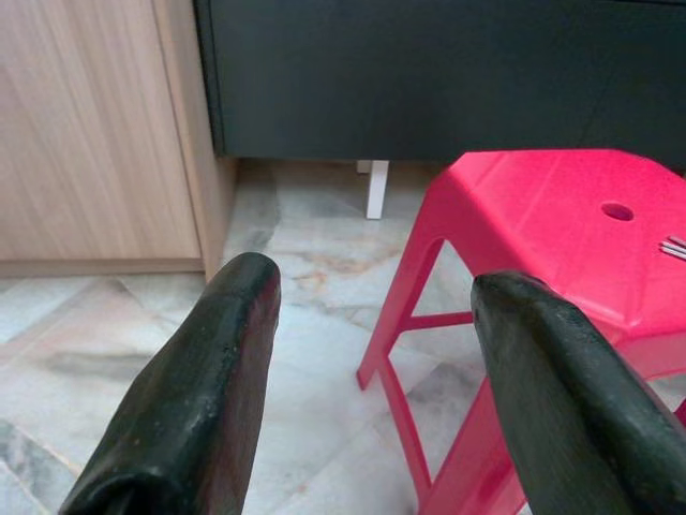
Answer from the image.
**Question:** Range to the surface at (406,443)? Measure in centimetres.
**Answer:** 57.0 centimetres

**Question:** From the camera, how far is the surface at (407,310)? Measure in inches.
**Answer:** 23.4 inches

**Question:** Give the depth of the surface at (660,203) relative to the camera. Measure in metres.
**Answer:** 0.417 metres

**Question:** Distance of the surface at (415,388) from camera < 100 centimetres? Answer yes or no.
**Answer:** Yes

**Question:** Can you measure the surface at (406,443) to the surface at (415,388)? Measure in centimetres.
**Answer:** 18.9 centimetres

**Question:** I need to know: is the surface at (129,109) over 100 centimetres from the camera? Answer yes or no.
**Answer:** No

